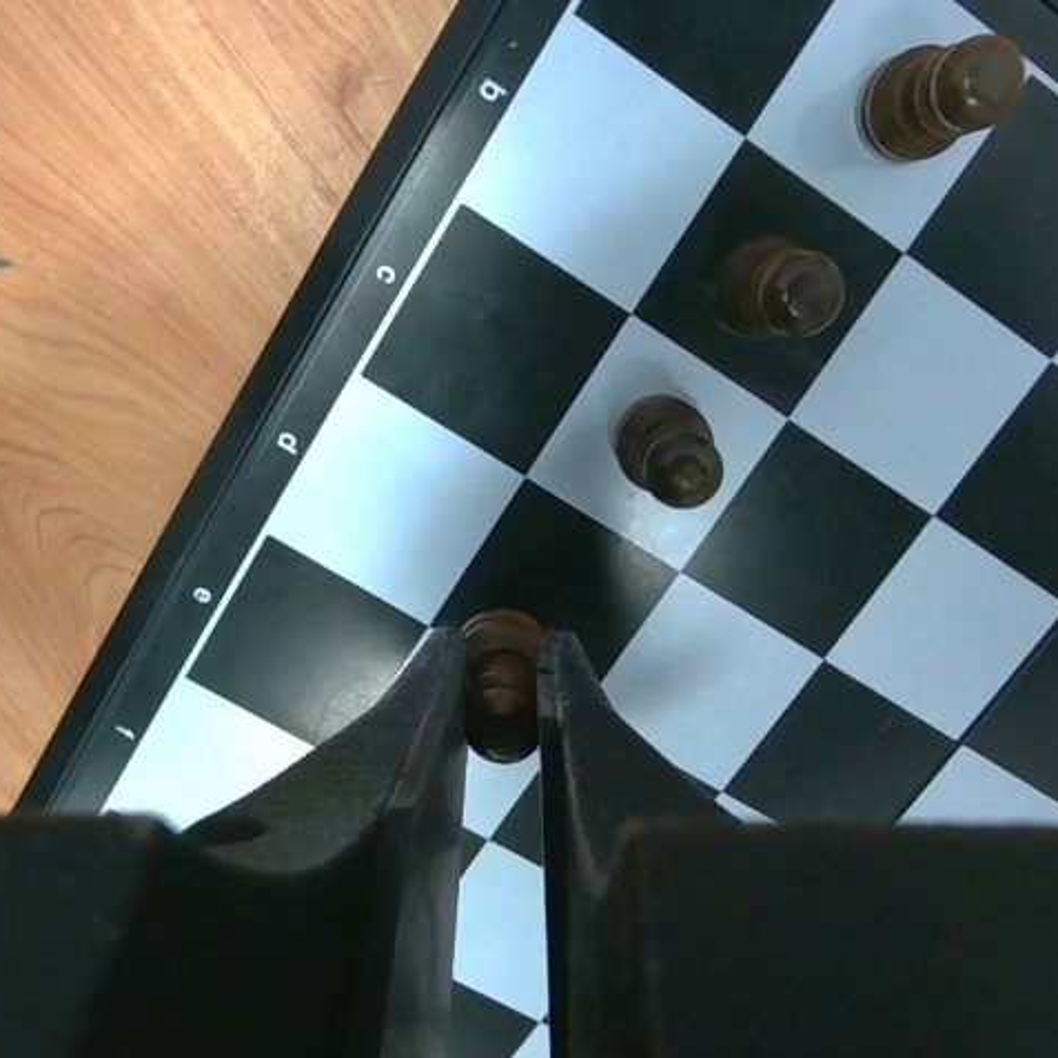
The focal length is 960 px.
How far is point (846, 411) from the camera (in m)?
0.158
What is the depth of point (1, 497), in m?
0.176
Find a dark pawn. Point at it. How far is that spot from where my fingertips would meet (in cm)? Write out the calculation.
Where the fingertips would meet: at (507, 652), depth ~ 14.9 cm
Dark pawn: at (943, 89), depth ~ 12.4 cm
Ahead = object depth - fingertip depth = 12.4 - 14.9 = -2.5 cm
Right of the fingertips ~ 5.8 cm
Down from the fingertips ~ -7.7 cm
Straight-line distance = sqrt(ahead**2 + right**2 + down**2) = sqrt((-2.5)**2 + 5.8**2 + (-7.7)**2) = 10.0 cm
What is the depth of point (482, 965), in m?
0.188
